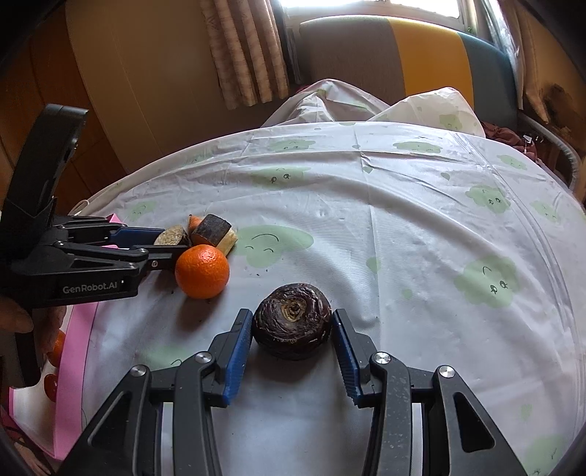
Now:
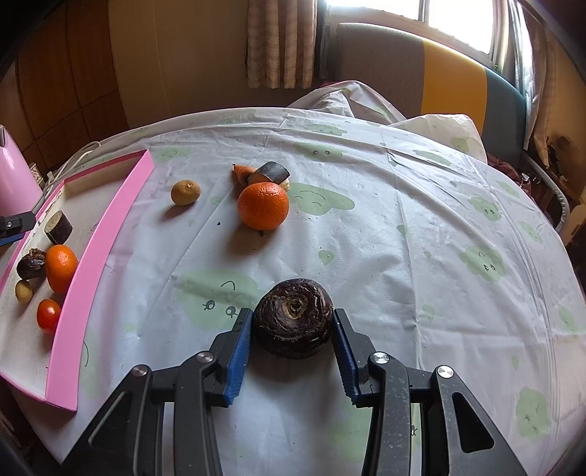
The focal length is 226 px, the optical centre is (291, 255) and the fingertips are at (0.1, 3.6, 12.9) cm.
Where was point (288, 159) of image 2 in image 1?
[244, 195]
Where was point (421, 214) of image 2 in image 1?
[402, 233]
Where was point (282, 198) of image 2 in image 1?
[212, 265]
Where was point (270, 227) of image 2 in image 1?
[210, 295]
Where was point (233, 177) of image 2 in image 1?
[188, 232]
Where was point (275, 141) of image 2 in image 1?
[233, 176]
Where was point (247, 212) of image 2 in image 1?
[182, 284]
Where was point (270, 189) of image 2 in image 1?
[197, 257]
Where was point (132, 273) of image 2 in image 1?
[107, 351]
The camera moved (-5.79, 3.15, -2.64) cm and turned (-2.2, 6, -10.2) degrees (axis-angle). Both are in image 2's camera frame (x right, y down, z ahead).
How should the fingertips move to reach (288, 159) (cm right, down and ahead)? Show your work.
Same point in image 1: (244, 195)
Lens distortion: small
With the camera's turn undone = (244, 195) rotated by (2.2, -6, 10.2) degrees = (231, 174)
Shift in x = 231 - 288 = -57 px
Pixels from centre = 231 - 291 = -60 px
Depth = (focal length · move right - pixels from centre · move ahead) / shift = (226 · (-5.79) - (-60) · (-2.64)) / (-57) = (-1308.54 - 158.4) / (-57) = -1466.94 / (-57) = 25.7 cm
Right of the camera ≈ -0.4 cm
Down from the camera ≈ -11.8 cm
From the fingertips = (right, down, depth) - fingertips = (-0.4, -11.8, 25.7) - (0.1, 3.6, 12.9) = (-0.5, -15.4, 12.8) cm
Between the fingers? no
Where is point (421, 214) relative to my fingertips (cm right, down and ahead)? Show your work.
Same point in image 1: (402, 233)
Lens distortion: too large to triangulate
Estimated depth ≈ 19.4 cm
Right of the camera ≈ 12.9 cm
Down from the camera ≈ -4.1 cm
From the fingertips = (right, down, depth) - fingertips = (12.9, -4.1, 19.4) - (0.1, 3.6, 12.9) = (12.8, -7.7, 6.5) cm
Between the fingers? no
